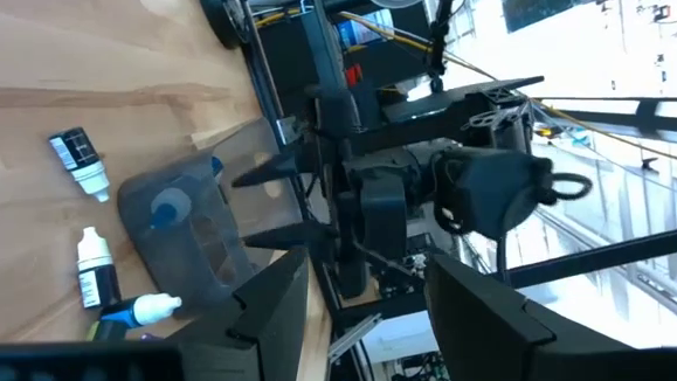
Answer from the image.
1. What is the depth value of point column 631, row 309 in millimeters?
2695 millimetres
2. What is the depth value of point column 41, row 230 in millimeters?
171 millimetres
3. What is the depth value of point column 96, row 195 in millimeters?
206 millimetres
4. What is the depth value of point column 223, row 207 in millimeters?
224 millimetres
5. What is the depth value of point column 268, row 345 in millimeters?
63 millimetres
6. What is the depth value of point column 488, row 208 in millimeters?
233 millimetres
